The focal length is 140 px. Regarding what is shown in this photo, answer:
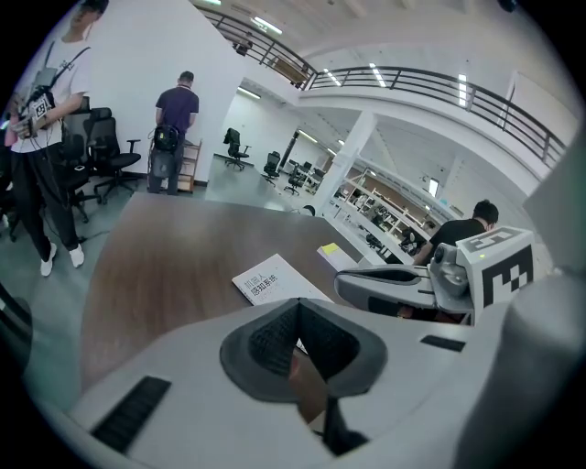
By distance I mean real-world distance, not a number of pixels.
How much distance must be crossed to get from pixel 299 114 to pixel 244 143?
2.371 m

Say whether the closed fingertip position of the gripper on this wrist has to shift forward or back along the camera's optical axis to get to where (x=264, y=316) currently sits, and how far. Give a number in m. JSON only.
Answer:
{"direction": "back", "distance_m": 0.034}

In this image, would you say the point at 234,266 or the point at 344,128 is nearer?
the point at 234,266

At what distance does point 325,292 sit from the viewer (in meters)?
0.460

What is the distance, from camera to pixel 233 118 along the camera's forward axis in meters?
3.396

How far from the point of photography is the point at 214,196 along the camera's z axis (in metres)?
2.136

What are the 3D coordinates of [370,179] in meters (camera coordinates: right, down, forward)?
(3.775, -2.690, 6.185)

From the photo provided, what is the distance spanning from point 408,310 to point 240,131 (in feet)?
17.564

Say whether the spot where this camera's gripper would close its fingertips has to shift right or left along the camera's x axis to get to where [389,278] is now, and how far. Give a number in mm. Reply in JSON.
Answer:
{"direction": "right", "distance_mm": 107}

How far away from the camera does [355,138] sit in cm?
198.2

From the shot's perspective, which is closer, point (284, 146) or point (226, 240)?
point (226, 240)

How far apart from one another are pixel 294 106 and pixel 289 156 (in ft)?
7.175

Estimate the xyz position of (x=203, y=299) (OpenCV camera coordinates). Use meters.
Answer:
(-0.207, 0.151, 0.264)

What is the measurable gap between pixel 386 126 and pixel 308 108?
2.087 m

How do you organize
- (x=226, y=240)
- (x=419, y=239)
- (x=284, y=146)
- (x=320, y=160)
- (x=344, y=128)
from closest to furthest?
(x=226, y=240)
(x=419, y=239)
(x=344, y=128)
(x=284, y=146)
(x=320, y=160)

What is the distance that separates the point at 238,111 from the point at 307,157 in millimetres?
3263

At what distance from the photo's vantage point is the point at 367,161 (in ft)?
6.700

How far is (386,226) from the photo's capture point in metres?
5.432

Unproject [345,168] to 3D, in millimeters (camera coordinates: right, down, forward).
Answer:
(886, -1132, 2215)

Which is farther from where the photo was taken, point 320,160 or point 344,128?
point 320,160

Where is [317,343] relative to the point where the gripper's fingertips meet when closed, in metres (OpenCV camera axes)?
(0.008, 0.023, -0.029)

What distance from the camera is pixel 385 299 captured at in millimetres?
105

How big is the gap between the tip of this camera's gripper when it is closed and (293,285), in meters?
0.329

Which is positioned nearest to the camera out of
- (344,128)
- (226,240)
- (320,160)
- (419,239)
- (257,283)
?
(257,283)

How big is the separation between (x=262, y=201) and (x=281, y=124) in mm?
3517

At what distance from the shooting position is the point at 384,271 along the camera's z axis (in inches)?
5.92

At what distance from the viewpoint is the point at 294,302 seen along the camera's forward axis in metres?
0.097
